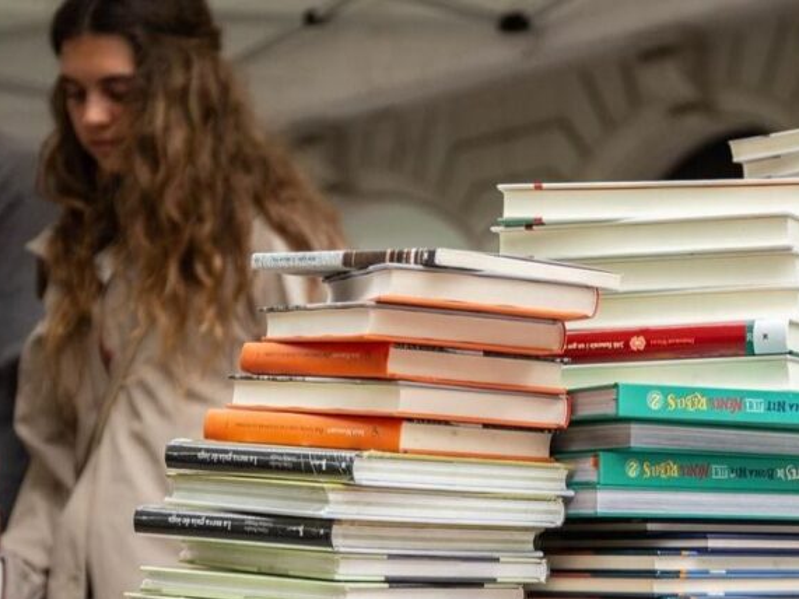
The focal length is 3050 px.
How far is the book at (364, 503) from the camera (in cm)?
196.8
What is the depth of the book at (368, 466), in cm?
196.9
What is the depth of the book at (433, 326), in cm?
198.5
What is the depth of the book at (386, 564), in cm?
196.7
